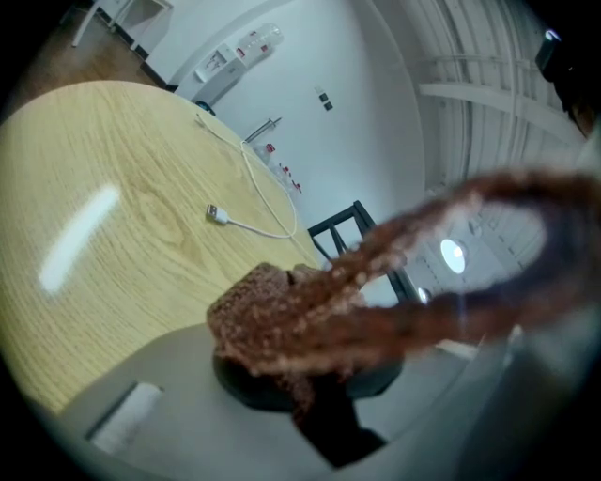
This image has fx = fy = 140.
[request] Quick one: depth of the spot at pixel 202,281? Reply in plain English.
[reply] The depth of the spot at pixel 202,281 is 10.1 centimetres.
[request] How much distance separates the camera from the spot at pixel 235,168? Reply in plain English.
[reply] Relative to the camera, the spot at pixel 235,168 sits at a depth of 22.8 centimetres.
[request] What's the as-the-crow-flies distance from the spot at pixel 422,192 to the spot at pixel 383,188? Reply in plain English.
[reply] A string stretched from the spot at pixel 422,192 to the spot at pixel 383,188 would measure 85.9 centimetres.
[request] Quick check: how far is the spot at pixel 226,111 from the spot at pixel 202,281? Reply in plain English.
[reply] The spot at pixel 226,111 and the spot at pixel 202,281 are 189.1 centimetres apart.
